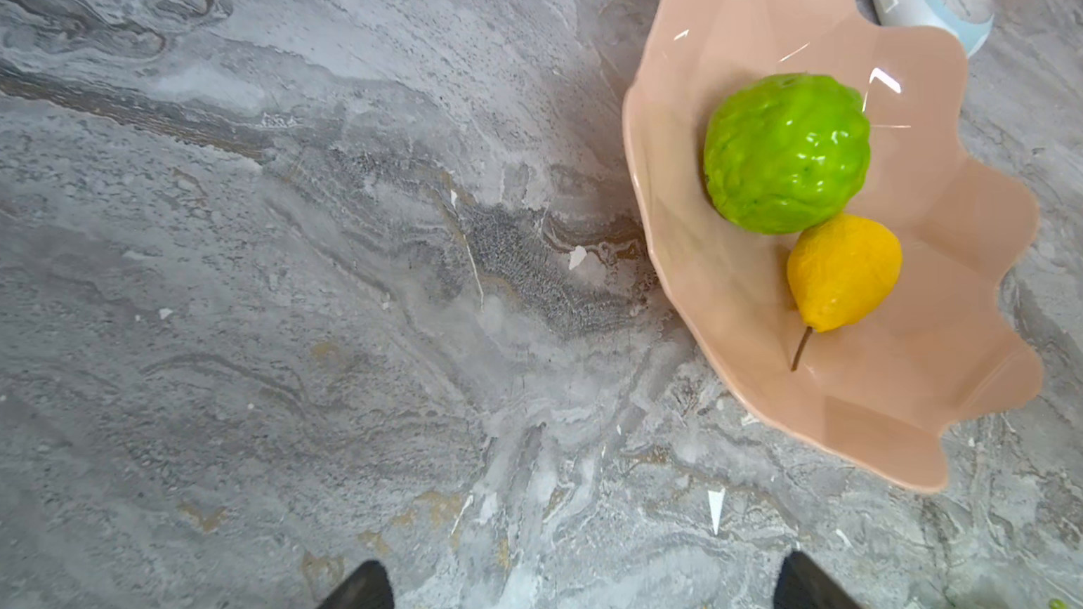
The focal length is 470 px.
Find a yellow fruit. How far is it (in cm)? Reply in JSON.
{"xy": [846, 252], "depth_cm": 23.3}
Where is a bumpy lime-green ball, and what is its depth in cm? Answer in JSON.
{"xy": [786, 140], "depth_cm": 20.6}
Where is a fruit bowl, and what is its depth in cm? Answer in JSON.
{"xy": [930, 363], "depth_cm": 24.9}
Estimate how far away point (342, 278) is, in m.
0.19
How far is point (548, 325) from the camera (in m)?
0.22
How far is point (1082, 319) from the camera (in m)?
0.39
